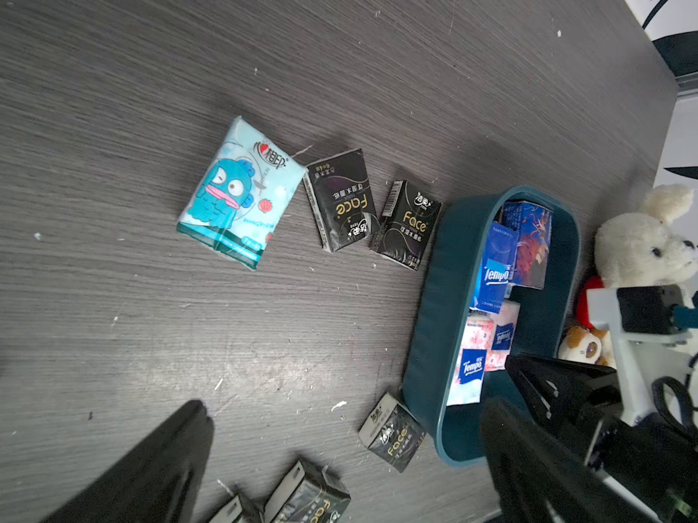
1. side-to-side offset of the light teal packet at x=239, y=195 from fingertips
6.1 centimetres to the left.
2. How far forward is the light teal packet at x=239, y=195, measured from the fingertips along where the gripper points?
11.1 centimetres.
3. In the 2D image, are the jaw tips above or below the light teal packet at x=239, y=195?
Below.
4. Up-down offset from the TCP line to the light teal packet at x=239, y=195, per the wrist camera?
3.7 centimetres up.
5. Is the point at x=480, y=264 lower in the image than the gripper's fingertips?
No.
